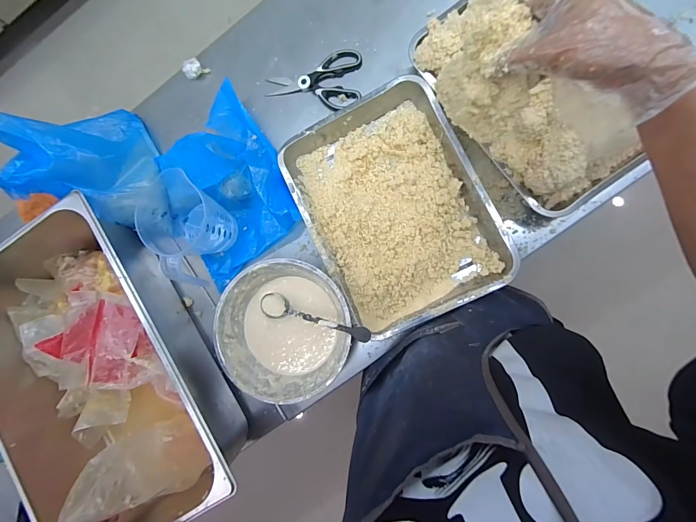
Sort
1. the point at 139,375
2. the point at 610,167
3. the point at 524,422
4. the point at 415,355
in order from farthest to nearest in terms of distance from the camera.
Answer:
the point at 139,375 → the point at 610,167 → the point at 415,355 → the point at 524,422

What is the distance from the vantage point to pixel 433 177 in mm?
564

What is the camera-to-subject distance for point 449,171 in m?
0.575

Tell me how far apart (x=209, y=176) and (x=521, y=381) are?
562 millimetres

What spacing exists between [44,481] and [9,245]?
18.23 inches

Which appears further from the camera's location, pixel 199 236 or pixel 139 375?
pixel 199 236

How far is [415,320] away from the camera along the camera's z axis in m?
0.543

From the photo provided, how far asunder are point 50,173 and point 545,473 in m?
0.751

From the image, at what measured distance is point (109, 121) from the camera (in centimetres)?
63.3

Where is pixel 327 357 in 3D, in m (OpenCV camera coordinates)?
(-0.036, 0.169, 0.590)

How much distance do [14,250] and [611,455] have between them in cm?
83.8

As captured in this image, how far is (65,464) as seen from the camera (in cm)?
68.5

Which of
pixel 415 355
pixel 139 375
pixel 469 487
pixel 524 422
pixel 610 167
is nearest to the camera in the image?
pixel 469 487

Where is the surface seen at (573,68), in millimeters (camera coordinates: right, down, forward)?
(183, -156, 273)

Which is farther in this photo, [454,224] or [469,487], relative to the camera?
[454,224]

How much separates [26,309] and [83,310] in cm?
22.8

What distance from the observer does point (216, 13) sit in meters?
2.008

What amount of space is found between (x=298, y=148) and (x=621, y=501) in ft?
2.007

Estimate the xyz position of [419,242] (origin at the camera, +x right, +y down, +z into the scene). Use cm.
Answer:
(12.1, -3.1, 56.6)

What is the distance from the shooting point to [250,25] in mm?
653

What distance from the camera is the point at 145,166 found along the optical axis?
64.5cm

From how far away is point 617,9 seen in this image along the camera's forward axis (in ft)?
0.816

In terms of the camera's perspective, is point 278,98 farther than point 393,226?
Yes
